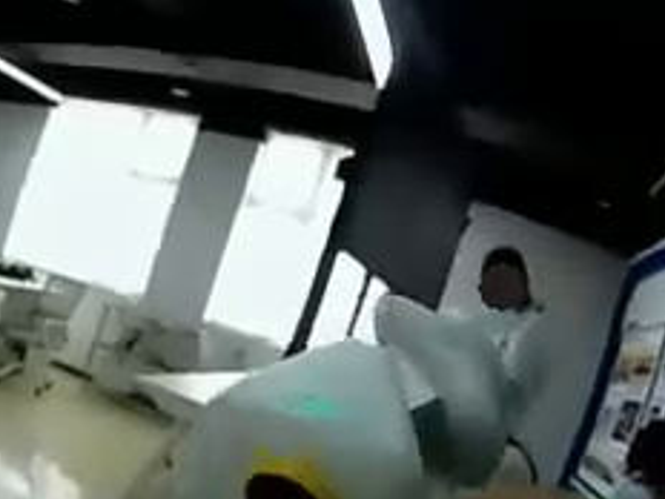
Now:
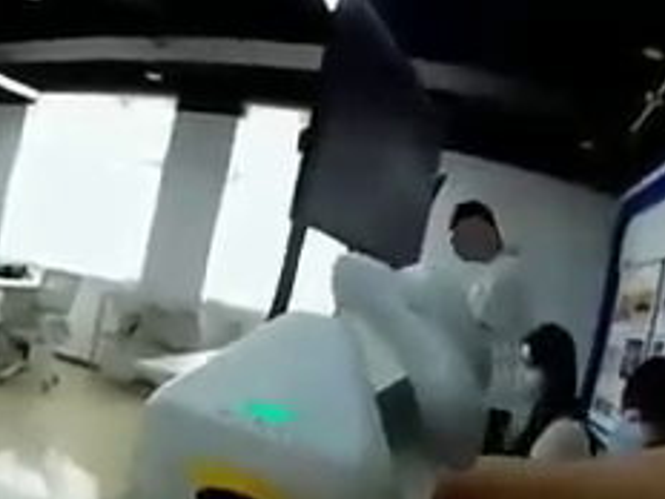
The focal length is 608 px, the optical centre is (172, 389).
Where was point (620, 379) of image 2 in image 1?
[615, 441]
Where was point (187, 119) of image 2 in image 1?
[208, 138]
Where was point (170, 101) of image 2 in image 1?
[193, 120]
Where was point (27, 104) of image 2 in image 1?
[50, 107]
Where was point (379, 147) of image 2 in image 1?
[419, 185]
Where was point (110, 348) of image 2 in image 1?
[106, 359]
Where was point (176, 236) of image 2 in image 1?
[184, 255]
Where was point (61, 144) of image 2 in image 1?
[78, 151]
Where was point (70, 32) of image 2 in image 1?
[103, 41]
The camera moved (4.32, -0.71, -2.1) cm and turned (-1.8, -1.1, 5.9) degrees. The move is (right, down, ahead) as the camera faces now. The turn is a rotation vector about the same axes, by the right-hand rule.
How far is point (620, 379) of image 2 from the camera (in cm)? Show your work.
Same point in image 1: (615, 441)
Lens distortion: too large to triangulate
Estimated depth ≈ 304.0 cm
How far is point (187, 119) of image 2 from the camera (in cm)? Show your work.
Same point in image 1: (208, 138)
Lens distortion: too large to triangulate
Estimated depth ≈ 507.5 cm
